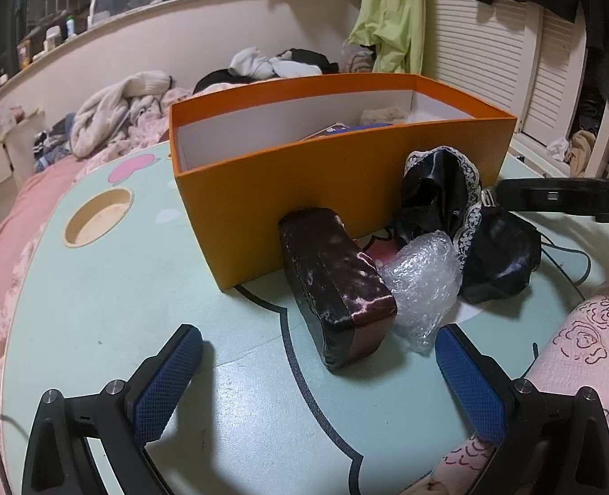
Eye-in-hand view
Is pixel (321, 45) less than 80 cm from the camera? No
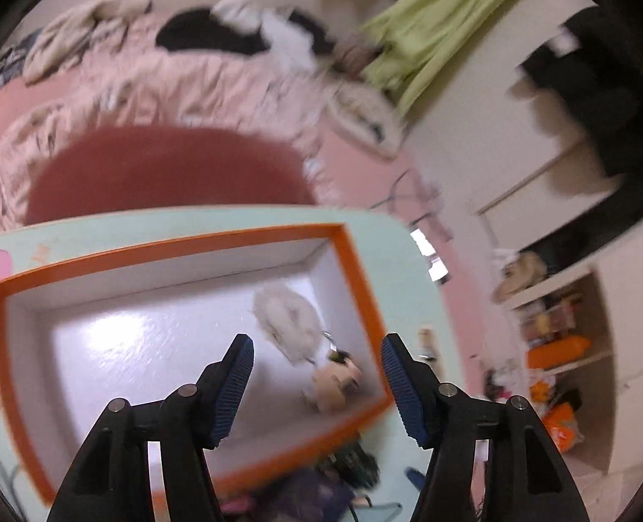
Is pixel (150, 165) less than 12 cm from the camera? No
